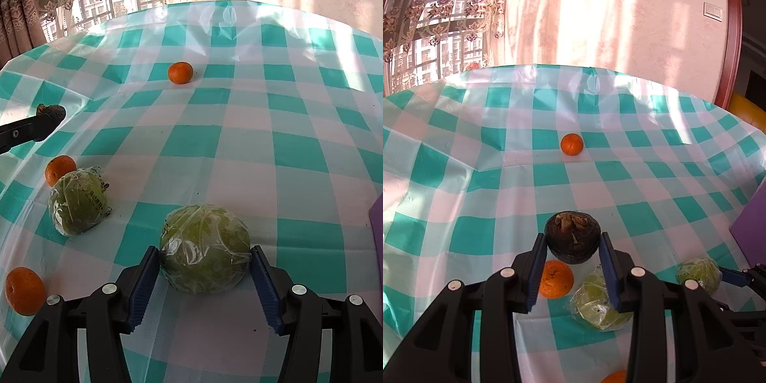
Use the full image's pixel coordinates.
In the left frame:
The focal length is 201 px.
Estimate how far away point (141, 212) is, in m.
0.15
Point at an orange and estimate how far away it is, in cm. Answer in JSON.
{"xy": [59, 169], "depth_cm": 16.3}
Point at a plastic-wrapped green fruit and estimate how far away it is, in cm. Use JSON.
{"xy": [205, 249], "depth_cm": 9.7}
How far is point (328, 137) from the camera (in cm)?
19.7
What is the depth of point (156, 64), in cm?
34.1
